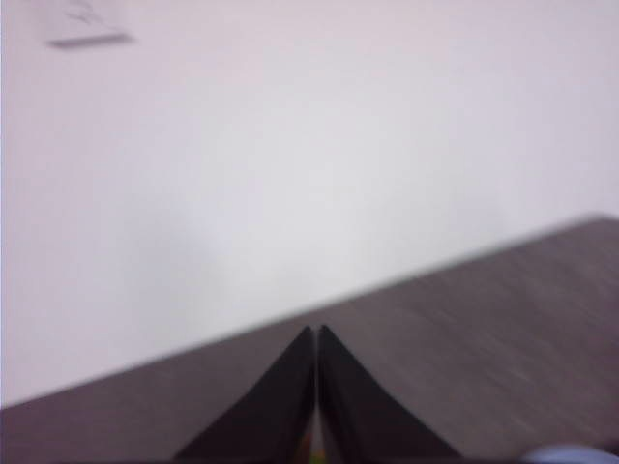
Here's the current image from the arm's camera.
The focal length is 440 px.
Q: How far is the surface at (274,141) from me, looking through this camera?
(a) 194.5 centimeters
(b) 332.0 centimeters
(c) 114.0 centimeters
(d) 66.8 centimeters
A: d
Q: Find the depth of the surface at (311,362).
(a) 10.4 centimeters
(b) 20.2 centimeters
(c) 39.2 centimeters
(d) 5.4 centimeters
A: a
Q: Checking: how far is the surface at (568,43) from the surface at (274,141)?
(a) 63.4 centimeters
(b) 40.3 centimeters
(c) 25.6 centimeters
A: a
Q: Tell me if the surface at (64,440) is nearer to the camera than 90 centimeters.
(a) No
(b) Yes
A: b
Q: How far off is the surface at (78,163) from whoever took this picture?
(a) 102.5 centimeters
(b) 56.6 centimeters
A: b
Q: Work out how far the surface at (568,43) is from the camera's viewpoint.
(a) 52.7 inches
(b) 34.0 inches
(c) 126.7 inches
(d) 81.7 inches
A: b
